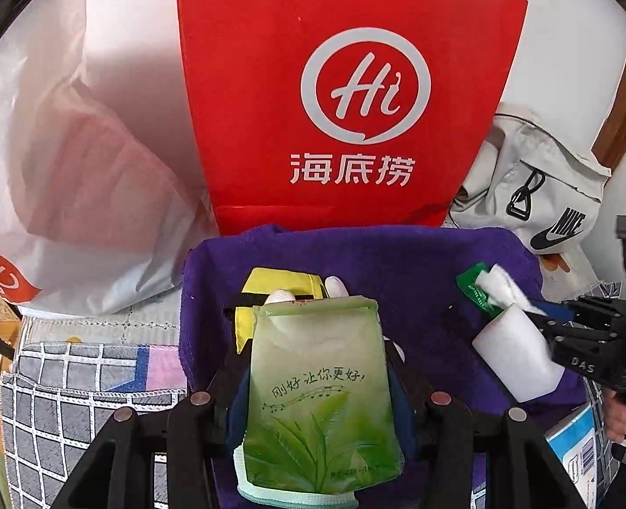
Query: For this image, is the red Haidilao bag at [323, 103] less than 310 mm away from the camera? Answer yes or no.
Result: yes
Query: Estimate the distance between the camera and the purple towel at [411, 262]. In mm, please. Just the number.
Result: 248
Query: Tell me the distance from the viewpoint to the green tea-leaf pouch at [319, 395]. In mm, please. Just the number.
Result: 85
Query: I want to know how far pixel [187, 70] is from the camera. In mm, please. Just the number.
Result: 123
Query: What depth does the camera see pixel [371, 281] at in mm? Just the number.
Result: 236
Query: Please report the distance between the lens and pixel [385, 243]. In mm, please. Just the number.
Result: 237
Query: Please compare pixel [171, 472] and pixel [289, 490] and say which is nearer to the camera.
Result: pixel [171, 472]
